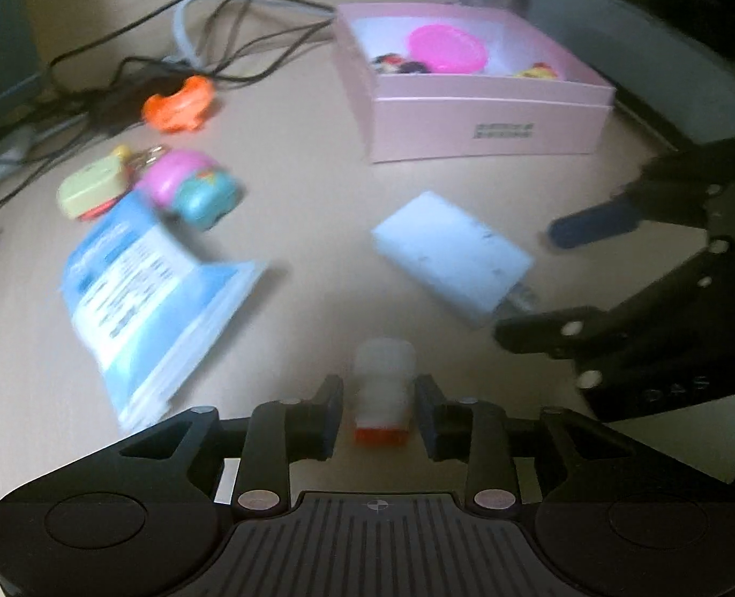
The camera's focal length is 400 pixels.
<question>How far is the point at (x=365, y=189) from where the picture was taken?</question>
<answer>25.4 centimetres.</answer>
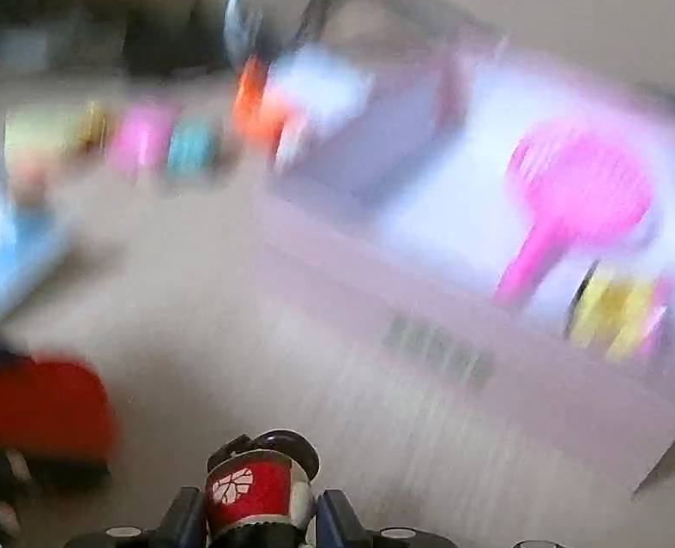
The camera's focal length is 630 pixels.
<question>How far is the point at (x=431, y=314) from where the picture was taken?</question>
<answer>25.0 centimetres.</answer>
